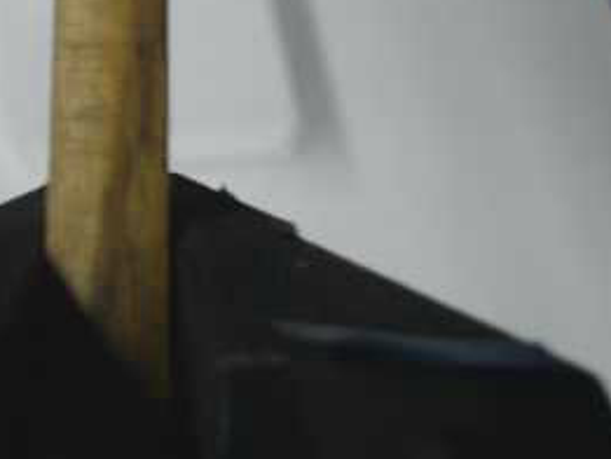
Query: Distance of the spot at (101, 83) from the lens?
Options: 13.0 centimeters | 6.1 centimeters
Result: 13.0 centimeters
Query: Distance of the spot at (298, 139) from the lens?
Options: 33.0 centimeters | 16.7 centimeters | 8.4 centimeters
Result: 33.0 centimeters
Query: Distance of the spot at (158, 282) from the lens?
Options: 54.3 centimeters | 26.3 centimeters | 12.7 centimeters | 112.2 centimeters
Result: 12.7 centimeters
